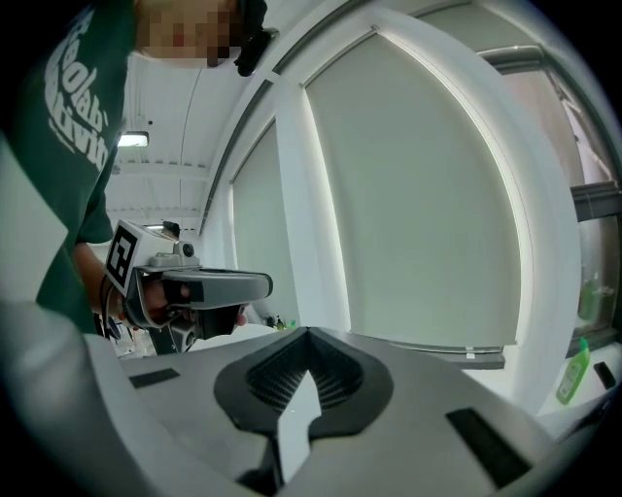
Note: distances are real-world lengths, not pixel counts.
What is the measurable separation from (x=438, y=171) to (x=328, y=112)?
755 millimetres

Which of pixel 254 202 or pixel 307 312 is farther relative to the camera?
pixel 254 202

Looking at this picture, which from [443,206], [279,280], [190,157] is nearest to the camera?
[443,206]

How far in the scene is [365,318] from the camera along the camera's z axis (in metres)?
0.688

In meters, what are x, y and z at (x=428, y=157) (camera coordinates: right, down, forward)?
(0.460, -0.360, 0.435)

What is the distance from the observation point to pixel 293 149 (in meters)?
0.760

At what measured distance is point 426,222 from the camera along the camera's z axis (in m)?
0.479

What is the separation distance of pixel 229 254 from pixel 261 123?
166.8 centimetres

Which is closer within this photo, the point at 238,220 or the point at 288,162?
the point at 288,162

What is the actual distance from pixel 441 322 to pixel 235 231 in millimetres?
2235

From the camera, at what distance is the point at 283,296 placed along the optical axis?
1171 mm

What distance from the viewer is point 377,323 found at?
0.644 m

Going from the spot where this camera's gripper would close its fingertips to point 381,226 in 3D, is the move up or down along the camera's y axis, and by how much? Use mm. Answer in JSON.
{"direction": "up", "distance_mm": 153}

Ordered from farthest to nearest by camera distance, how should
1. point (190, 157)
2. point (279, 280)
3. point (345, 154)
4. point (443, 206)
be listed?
1. point (190, 157)
2. point (279, 280)
3. point (345, 154)
4. point (443, 206)

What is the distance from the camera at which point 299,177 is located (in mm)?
735

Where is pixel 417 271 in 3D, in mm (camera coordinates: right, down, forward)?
(425, 88, 514)

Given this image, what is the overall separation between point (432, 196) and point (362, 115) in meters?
0.554

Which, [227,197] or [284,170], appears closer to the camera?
[284,170]

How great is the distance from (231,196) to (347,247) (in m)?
2.056

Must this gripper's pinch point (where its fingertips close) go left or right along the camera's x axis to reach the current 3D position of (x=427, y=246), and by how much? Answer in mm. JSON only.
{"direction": "right", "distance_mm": 453}

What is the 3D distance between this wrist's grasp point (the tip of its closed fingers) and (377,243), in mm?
609

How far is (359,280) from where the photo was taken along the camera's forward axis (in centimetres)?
70.4

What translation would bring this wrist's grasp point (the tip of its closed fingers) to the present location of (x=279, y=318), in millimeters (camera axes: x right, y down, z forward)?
(-269, 560, 1112)

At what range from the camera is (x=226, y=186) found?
6.617 ft

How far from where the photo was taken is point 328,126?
0.749 metres

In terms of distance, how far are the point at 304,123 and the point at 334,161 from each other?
1.155ft

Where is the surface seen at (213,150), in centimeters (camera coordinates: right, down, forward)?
(-142.8, -144.6, 170.1)
